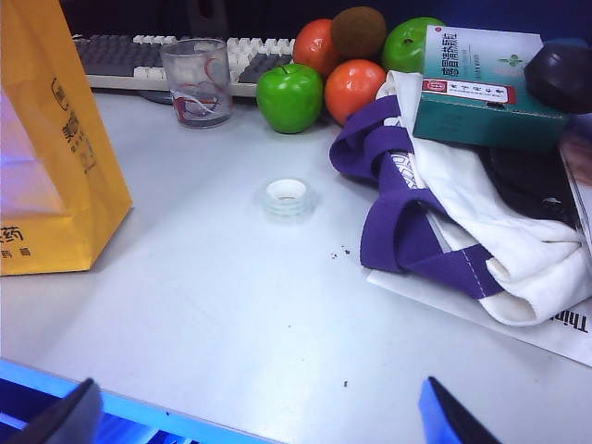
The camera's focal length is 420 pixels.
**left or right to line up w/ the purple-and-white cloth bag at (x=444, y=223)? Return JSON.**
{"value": "right"}

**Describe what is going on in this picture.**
A pale tabletop is seen from a gripper's camera, with a roll of clear tape near the middle. Around it are a paper bag, a drinking glass, a keyboard and a group of fruit. On the right, a small box and some dark objects rest on a bundle of cloth with straps.

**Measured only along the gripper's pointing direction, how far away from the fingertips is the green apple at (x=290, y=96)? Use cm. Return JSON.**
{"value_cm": 41.2}

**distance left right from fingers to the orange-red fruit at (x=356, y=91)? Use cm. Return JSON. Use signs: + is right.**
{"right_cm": 6.1}

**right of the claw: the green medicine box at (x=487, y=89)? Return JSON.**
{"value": true}

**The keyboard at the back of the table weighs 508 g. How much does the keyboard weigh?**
The keyboard weighs 508 g.

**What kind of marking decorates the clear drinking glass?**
Reddish swirling lines

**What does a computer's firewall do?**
It monitors network traffic and blocks connections that its rules don't allow.

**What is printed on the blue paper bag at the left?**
The bag is orange-yellow, not blue; it has dark Chinese characters.

